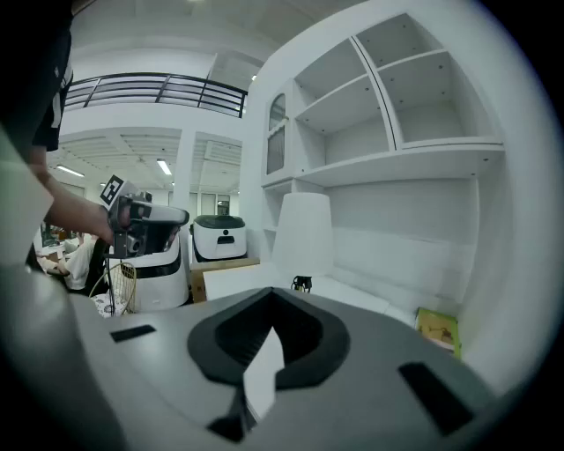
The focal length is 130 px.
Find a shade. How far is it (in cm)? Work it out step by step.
Position in the image: (302, 251)
Endpoints: (302, 193), (302, 275)
Size in pixels = 275 − 193 = 82 px
Actual size ≈ 16.9 cm
Distance = focal length × actual size ÷ size in pixels = 130 × 16.9 ÷ 82 = 26.8 cm
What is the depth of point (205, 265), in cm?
86.3
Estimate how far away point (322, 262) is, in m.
0.262
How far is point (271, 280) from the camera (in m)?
0.620
